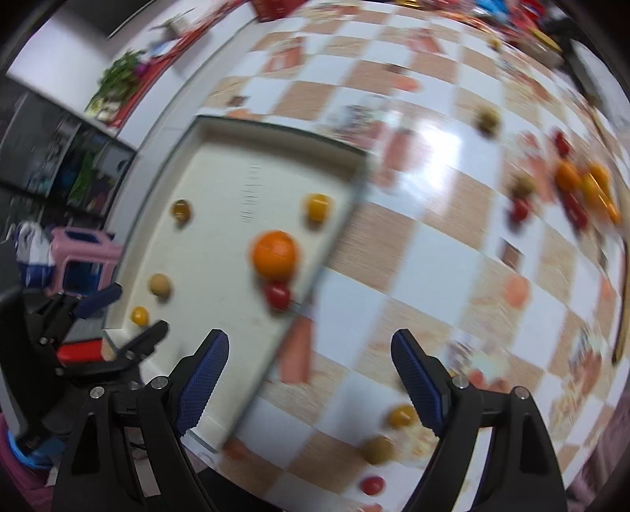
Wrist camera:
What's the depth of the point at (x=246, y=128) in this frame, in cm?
21.0
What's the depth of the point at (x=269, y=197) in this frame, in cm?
21.3
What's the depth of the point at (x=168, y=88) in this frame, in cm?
98.7
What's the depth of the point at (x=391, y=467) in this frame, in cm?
15.6
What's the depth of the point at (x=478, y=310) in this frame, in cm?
16.1
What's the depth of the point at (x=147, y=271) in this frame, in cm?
24.2
